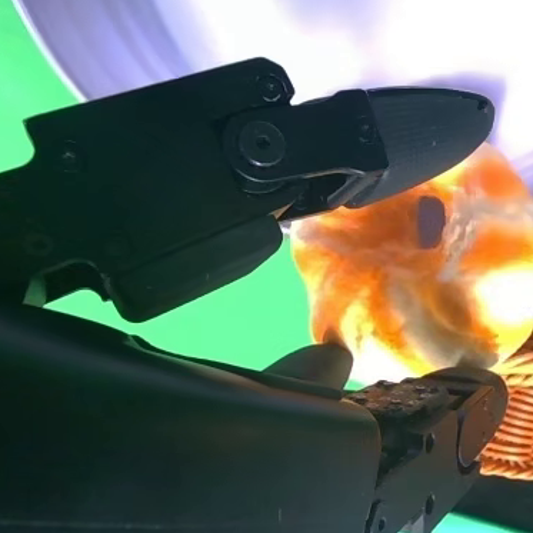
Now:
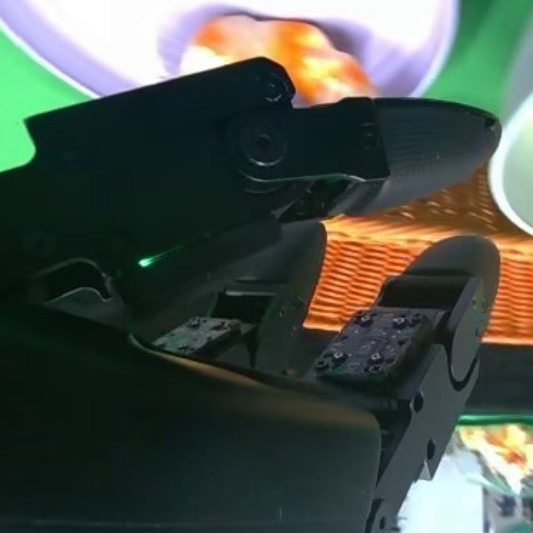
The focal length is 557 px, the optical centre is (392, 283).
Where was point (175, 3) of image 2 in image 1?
[312, 78]
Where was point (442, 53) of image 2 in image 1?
out of view
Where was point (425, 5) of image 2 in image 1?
out of view
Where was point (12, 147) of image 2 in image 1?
hidden
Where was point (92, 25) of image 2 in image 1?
hidden
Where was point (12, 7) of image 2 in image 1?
hidden
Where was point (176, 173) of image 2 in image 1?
on the gripper
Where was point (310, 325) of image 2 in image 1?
[489, 471]
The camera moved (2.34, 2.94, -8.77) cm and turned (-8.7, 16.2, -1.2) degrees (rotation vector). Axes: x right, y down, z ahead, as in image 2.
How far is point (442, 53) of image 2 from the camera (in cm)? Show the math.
Same point in image 1: out of view, so can't triangulate
Depth by eye ~ 24.8 cm
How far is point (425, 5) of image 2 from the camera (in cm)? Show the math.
Same point in image 1: out of view, so can't triangulate
Depth by eye ~ 23.8 cm
